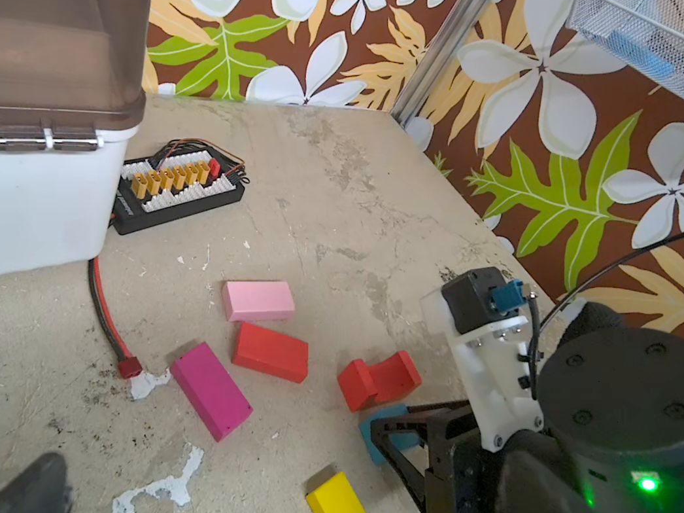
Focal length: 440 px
Question: Where would you grab the pink bar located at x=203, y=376, its left or right side, to pull it out toward the nearest side edge of the image?
A) left B) right
Answer: A

Question: Scanning the camera image from right to left, does the pink bar show up earlier than the gripper?
A) no B) yes
Answer: A

